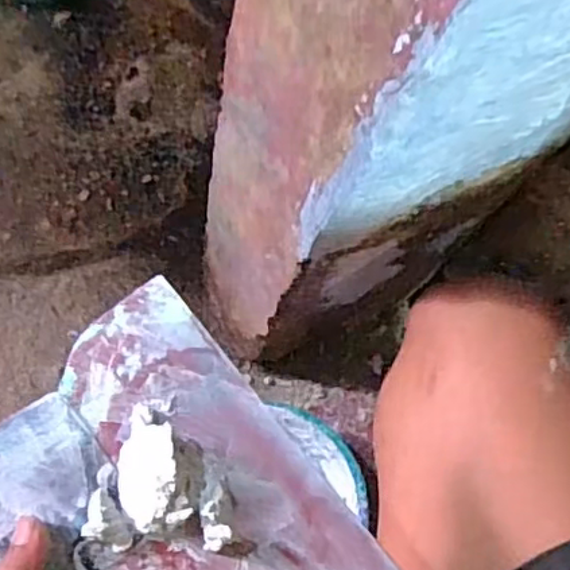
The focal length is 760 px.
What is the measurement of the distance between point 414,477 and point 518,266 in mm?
202

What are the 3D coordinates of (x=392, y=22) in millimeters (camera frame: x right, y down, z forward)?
(40, -101, 328)

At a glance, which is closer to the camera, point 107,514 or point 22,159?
point 107,514

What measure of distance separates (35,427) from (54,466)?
0.019m

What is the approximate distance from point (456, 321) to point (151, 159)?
0.492 m

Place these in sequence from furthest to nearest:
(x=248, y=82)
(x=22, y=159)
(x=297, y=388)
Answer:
(x=22, y=159)
(x=297, y=388)
(x=248, y=82)

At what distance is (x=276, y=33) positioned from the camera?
1.369 feet

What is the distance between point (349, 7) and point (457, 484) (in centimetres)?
28.9

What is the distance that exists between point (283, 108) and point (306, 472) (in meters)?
0.205

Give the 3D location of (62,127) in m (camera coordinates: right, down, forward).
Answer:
(-0.264, -0.184, 0.908)

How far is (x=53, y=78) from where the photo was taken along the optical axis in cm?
93.6

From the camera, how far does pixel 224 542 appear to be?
0.321m

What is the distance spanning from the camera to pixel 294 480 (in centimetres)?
35.6

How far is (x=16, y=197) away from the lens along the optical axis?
33.84 inches

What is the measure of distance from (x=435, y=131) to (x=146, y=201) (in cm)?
53.6

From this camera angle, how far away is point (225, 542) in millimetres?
321

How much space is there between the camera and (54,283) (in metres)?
0.805

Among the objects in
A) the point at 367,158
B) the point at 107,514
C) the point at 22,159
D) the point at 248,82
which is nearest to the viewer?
the point at 107,514

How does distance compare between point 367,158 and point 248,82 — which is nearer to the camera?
point 367,158

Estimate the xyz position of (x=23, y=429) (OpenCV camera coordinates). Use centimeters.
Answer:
(-11.3, 6.2, 31.3)

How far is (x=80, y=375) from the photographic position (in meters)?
0.332

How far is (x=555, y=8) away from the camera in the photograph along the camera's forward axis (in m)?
0.319
